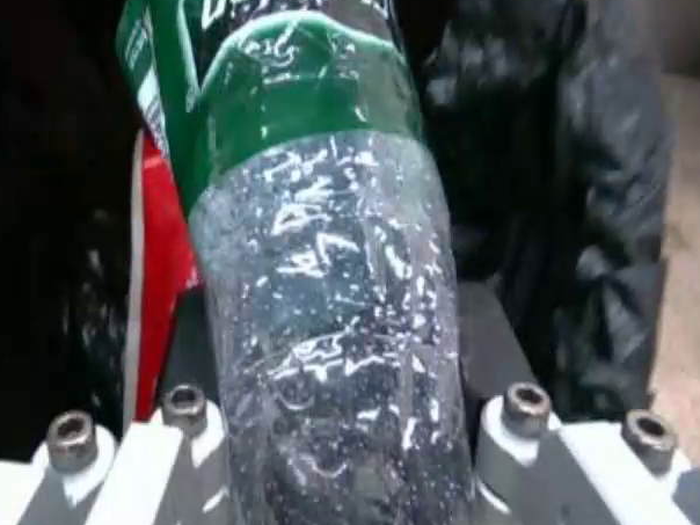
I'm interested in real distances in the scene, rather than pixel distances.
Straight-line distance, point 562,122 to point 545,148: 0.7 centimetres.
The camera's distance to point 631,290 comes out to 15.0 centimetres.
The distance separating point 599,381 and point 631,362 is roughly 0.8 centimetres.
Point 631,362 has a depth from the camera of 14.7 centimetres.
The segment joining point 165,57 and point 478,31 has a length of 8.7 centimetres.
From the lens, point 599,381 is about 14.8 centimetres away.
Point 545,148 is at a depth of 16.2 centimetres.
